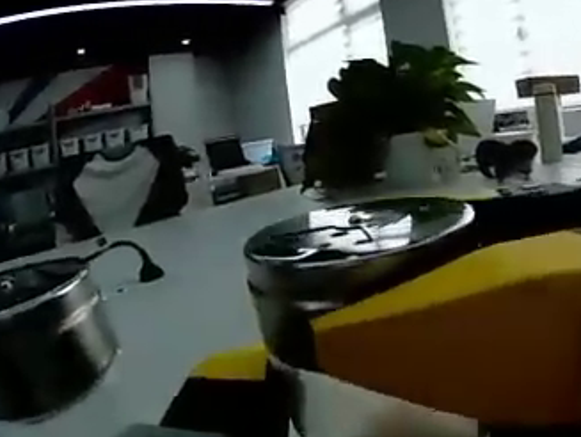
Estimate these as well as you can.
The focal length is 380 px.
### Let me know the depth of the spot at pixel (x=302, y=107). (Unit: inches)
163.7 in

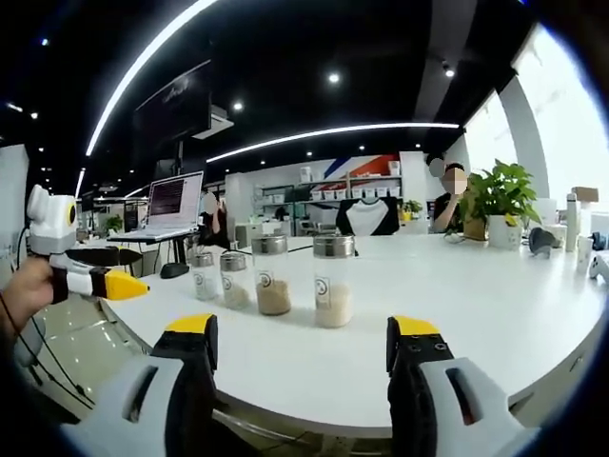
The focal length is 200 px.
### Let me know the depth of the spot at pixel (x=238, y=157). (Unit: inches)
208.0 in

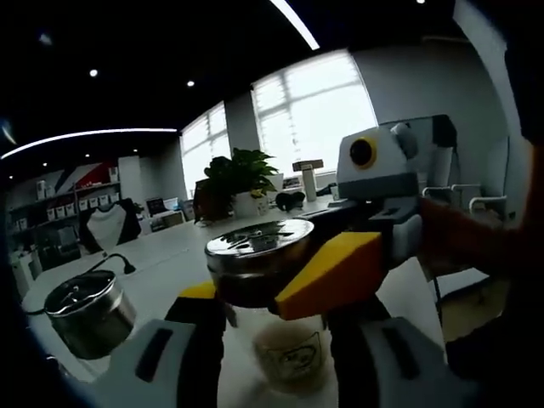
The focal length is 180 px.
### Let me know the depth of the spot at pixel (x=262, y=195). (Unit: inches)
35.6 in

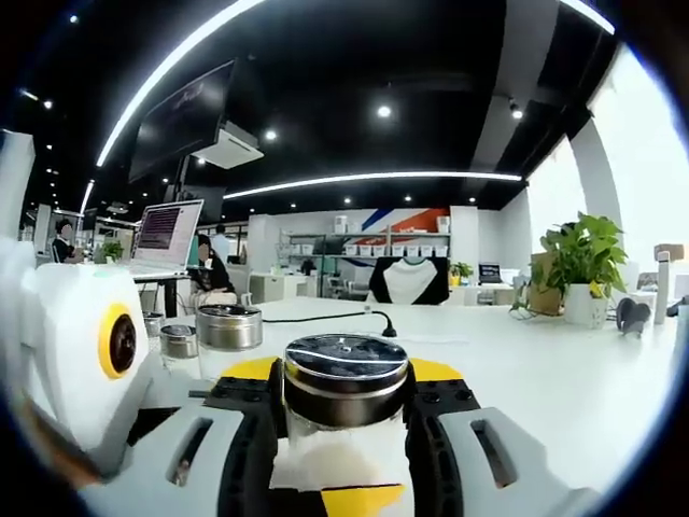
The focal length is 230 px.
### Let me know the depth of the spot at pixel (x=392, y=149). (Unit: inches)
132.3 in

